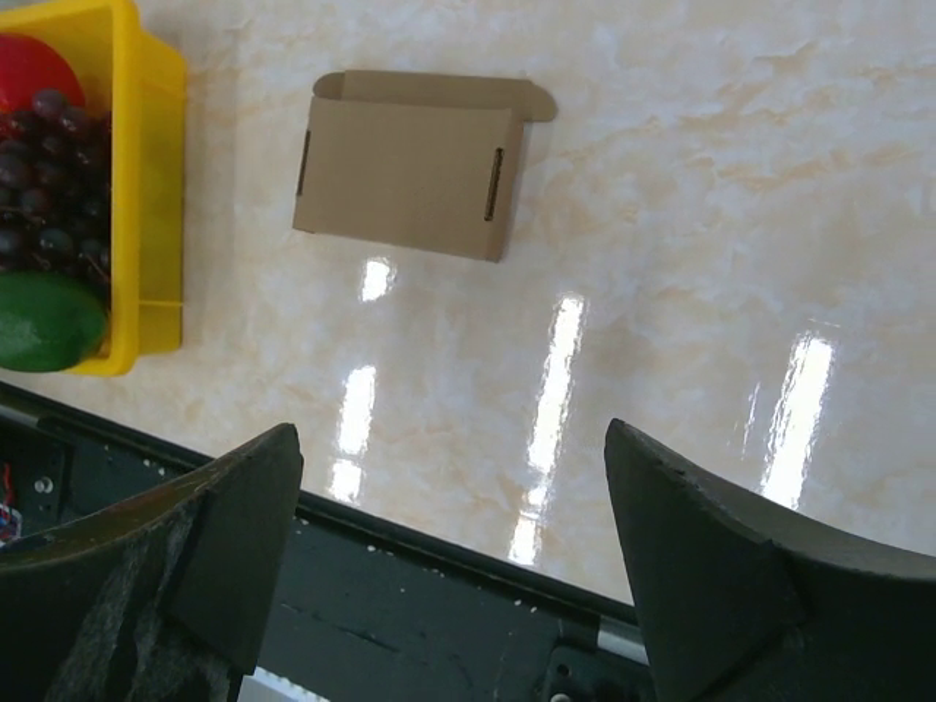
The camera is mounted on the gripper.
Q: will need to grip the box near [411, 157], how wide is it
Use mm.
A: That'd be about 131 millimetres.
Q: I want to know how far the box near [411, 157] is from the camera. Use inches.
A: I'd say 12.9 inches.
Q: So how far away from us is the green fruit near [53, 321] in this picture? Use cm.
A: 33.5 centimetres, roughly.
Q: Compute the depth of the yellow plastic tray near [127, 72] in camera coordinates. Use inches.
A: Estimated at 14.0 inches.
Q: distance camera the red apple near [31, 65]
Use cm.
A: Around 38.0 centimetres.
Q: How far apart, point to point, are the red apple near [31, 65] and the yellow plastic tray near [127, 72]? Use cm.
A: It's about 8.4 centimetres.
